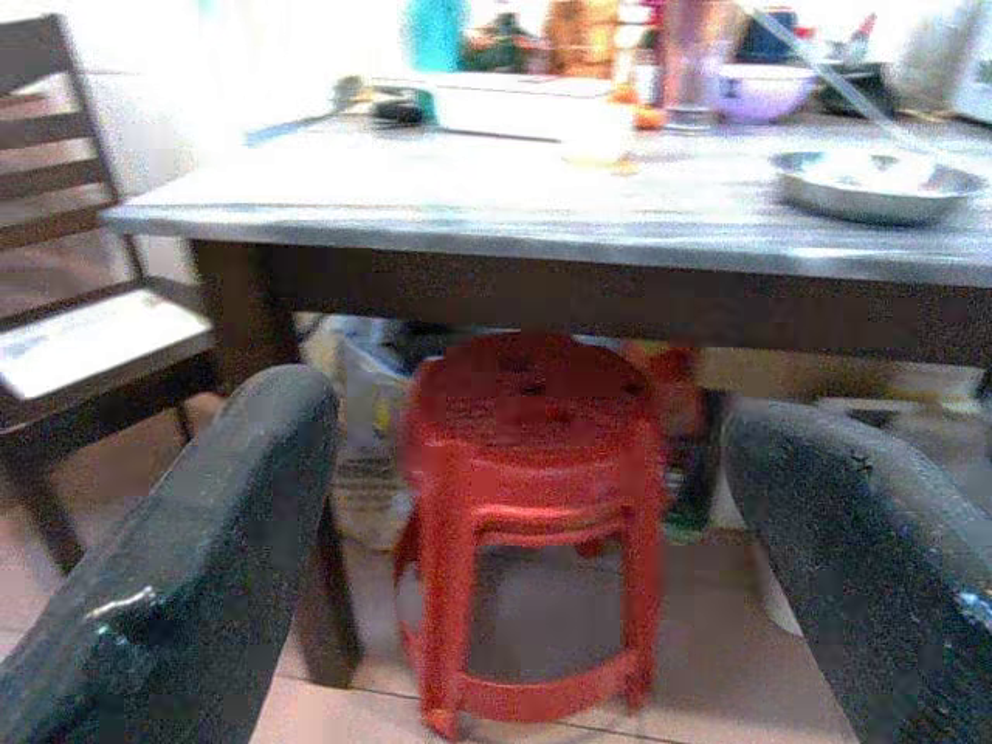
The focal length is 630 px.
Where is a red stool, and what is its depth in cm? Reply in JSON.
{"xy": [530, 467], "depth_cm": 64.6}
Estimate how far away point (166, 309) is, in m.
1.025
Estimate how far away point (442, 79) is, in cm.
76.3
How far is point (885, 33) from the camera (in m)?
0.876
